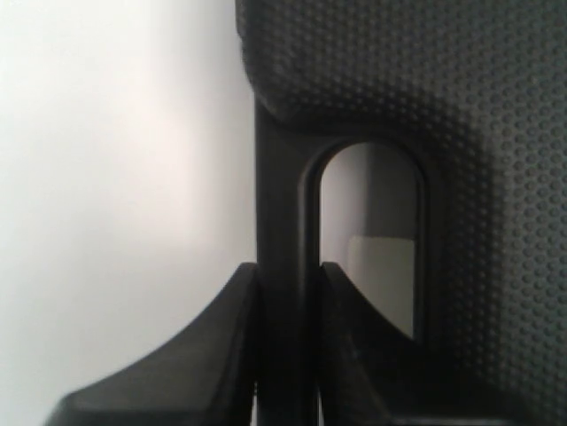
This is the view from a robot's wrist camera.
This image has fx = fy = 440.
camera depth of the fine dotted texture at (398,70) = 0.08 m
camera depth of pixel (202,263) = 0.15 m
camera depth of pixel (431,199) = 0.09 m
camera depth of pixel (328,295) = 0.10 m
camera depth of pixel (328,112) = 0.09 m
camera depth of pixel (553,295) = 0.08 m
